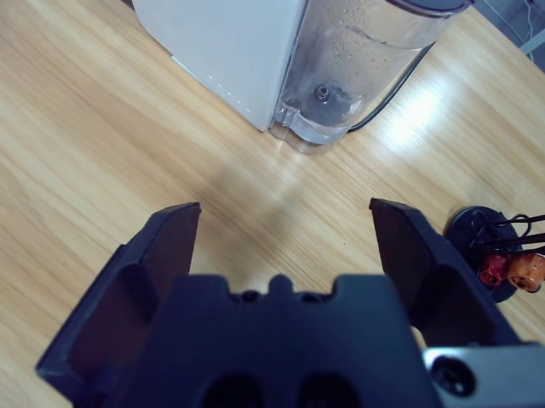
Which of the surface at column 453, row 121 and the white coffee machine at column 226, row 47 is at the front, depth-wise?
Pretty sure it's the white coffee machine at column 226, row 47.
